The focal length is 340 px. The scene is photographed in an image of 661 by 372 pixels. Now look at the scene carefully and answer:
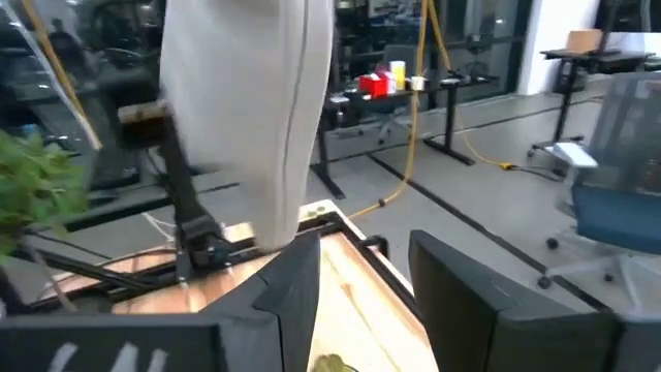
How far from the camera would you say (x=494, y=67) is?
5178 millimetres

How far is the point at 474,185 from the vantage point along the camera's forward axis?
10.085 feet

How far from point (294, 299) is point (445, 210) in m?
2.808

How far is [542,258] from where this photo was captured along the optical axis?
212.5 cm

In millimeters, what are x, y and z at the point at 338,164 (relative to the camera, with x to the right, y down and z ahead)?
(15, -238, 3705)

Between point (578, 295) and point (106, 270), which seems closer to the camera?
point (106, 270)

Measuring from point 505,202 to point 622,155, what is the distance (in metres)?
1.096

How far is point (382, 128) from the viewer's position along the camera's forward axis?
452.0 centimetres

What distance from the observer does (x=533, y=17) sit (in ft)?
15.902

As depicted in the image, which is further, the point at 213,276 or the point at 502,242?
the point at 502,242

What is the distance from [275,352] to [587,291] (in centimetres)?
232.2

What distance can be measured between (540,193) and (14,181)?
3.263 metres

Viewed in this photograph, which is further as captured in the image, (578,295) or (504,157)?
(504,157)

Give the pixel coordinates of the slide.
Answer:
[248, 123]

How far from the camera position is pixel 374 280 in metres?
0.770

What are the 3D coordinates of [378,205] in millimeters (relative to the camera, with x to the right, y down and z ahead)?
(359, 161, 2886)

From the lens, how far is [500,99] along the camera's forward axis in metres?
5.534

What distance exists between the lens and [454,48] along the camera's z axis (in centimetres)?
473.1
